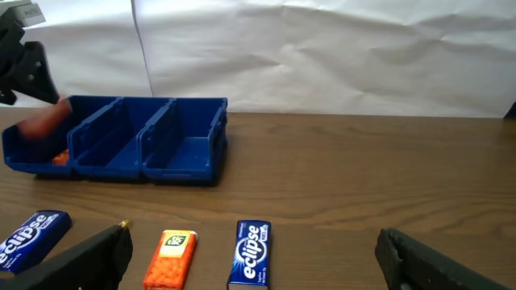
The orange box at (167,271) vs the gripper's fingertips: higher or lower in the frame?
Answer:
lower
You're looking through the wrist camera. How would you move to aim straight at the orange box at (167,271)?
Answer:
left by 87 millimetres / down by 150 millimetres
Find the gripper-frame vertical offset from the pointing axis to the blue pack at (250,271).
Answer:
down by 135 millimetres
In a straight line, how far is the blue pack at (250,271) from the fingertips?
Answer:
158 millimetres
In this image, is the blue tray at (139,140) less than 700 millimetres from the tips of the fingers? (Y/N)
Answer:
Y
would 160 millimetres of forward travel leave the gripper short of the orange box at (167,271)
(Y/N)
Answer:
N
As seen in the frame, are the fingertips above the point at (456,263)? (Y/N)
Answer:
Y
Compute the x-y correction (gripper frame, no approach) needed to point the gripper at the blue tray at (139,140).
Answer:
left by 165 millimetres / down by 88 millimetres
